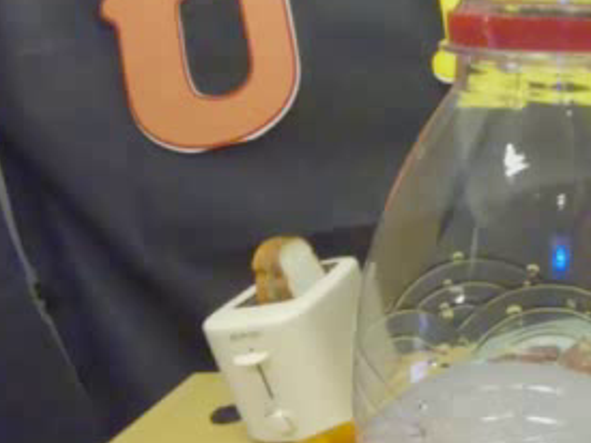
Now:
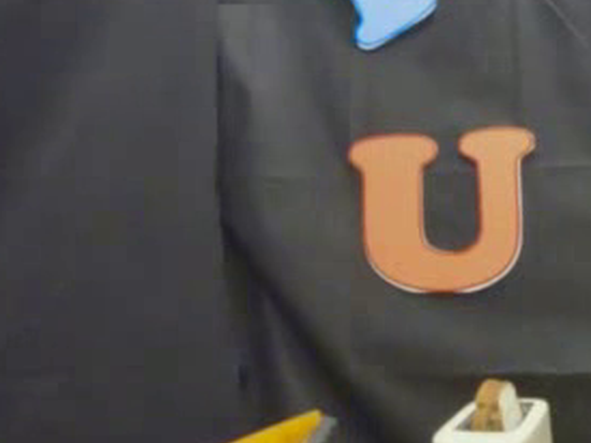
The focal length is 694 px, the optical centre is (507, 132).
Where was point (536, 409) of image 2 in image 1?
[338, 269]
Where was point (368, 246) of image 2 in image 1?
[135, 108]
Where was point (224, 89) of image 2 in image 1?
out of view
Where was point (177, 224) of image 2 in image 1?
out of view
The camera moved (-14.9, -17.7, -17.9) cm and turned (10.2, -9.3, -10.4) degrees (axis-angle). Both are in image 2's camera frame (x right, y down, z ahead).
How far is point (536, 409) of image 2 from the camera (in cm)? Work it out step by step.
In image 1: (338, 269)
Lens distortion: too large to triangulate
Depth ≈ 96.8 cm
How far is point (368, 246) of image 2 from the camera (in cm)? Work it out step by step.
In image 1: (135, 108)
Lens distortion: too large to triangulate
Depth ≈ 117.3 cm
